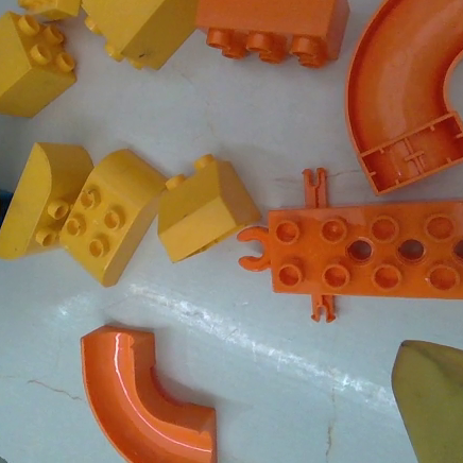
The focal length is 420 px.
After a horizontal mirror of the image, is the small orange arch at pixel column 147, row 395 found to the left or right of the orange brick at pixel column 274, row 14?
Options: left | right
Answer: right
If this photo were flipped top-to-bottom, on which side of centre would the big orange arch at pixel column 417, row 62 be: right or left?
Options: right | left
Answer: right
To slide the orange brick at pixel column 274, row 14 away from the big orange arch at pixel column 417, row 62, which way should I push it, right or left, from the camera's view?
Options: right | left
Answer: left
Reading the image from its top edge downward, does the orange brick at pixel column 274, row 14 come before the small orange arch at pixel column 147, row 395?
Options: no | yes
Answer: yes
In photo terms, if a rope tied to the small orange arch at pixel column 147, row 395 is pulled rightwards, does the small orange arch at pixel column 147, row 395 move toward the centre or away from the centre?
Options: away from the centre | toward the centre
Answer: toward the centre
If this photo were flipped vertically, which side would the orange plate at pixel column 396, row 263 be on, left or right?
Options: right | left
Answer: right
